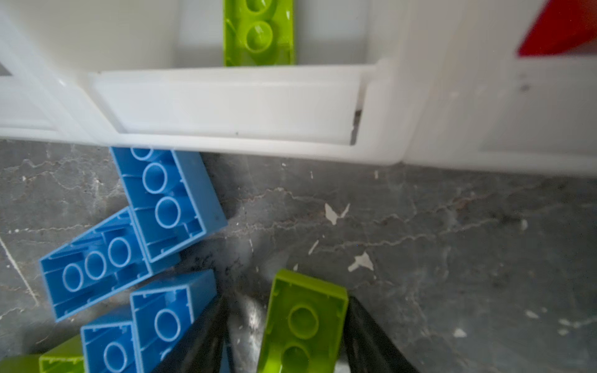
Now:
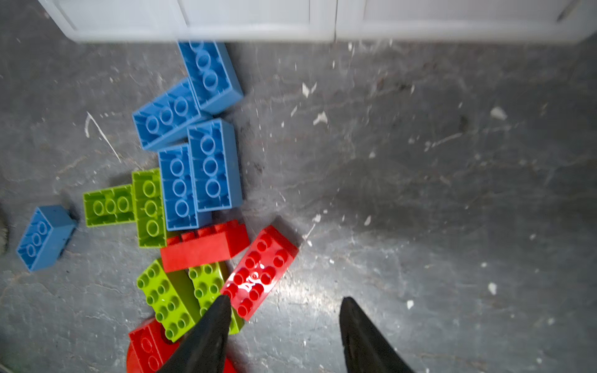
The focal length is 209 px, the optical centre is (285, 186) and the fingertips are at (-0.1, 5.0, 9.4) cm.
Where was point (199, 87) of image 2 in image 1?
[148, 224]
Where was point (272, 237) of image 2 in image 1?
out of view
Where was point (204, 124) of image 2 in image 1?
[158, 290]
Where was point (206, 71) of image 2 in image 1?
[161, 195]
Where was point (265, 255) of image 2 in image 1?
out of view
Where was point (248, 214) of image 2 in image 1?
out of view
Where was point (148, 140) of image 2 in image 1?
[64, 304]
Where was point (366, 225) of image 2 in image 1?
out of view
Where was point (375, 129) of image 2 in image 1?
[462, 288]
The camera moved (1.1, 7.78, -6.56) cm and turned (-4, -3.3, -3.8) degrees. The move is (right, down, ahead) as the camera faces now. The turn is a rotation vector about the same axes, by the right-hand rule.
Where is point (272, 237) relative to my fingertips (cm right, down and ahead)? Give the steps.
Match in image 1: out of view, so can't triangulate
Depth ≈ 15.6 cm
Right of the camera ≈ -1.0 cm
Down from the camera ≈ 3.6 cm
Offset = (right, down, depth) - fingertips = (-1.0, 3.6, 15.6) - (-0.1, 5.0, 9.4) = (-0.9, -1.4, 6.2) cm
If I closed now, would that point be between the fingertips? no
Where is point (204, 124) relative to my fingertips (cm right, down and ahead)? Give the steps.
Match in image 1: (158, 290)
Lens distortion: small
Without the rotation = (158, 290) rotated by (4, 3.3, 3.8) degrees = (172, 262)
Disparity in y = 262 - 124 = 138 px
Pixels from centre = 262 - 186 = 76 px
Depth = (focal length · move down - pixels from centre · move ahead) / disparity = (209 · 7.78 - 76 · (-6.56)) / 138 = (1626.02 - (-498.56)) / 138 = 2124.58 / 138 = 15.4 cm
Right of the camera ≈ -6.0 cm
Down from the camera ≈ -4.3 cm
Offset = (right, down, depth) - fingertips = (-6.0, -4.3, 15.4) - (-0.1, 5.0, 9.4) = (-5.9, -9.3, 6.0) cm
If I closed now, would that point be between the fingertips? no
